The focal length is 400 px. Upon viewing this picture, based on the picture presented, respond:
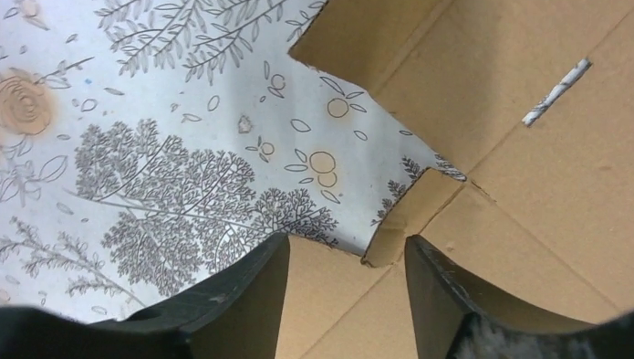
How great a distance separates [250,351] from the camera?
9.5 centimetres

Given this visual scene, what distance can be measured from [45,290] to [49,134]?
0.091m

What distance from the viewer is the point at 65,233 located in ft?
0.690

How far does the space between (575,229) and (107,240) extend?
220mm

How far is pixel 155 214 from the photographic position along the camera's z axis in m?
0.196

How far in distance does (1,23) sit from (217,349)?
18.8 cm

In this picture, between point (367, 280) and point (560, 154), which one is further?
point (367, 280)

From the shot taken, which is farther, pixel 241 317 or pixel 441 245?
pixel 441 245

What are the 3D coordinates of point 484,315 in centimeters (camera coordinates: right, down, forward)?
(3.2, 2.6, 7.1)

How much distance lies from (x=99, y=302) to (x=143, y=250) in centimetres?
4.7

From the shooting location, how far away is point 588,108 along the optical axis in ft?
0.465

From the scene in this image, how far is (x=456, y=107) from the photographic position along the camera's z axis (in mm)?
152

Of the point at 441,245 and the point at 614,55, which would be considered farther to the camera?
the point at 441,245

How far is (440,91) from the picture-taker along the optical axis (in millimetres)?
152

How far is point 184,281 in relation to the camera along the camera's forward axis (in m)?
0.204

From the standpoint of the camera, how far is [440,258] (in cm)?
11.3

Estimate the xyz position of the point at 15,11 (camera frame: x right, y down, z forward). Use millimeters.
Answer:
(-127, -71, 180)

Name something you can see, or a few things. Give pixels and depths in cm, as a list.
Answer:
- paper box (551, 173): 15.1 cm
